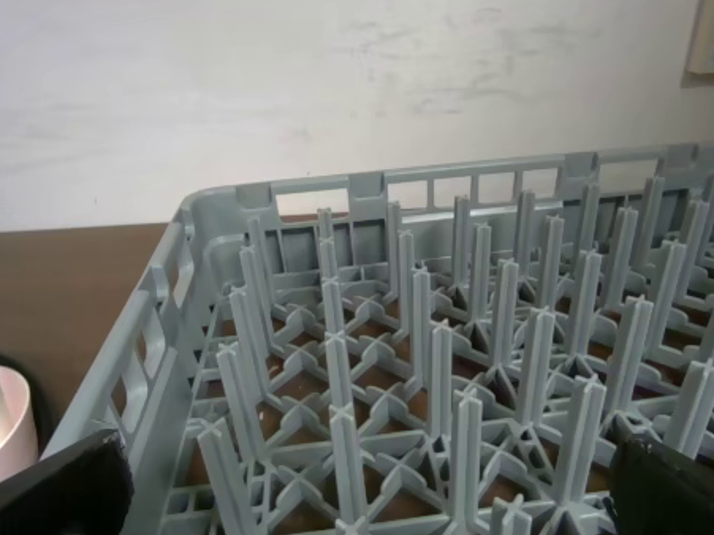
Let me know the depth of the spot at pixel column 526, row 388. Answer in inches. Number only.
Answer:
11.1
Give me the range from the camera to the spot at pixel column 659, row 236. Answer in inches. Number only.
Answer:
19.2
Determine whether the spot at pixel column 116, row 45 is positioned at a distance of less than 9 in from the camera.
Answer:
Nope.
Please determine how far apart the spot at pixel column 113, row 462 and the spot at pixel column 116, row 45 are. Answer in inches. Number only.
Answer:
22.4
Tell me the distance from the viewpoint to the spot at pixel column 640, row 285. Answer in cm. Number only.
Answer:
42.0
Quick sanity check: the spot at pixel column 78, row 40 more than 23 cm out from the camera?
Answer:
Yep.
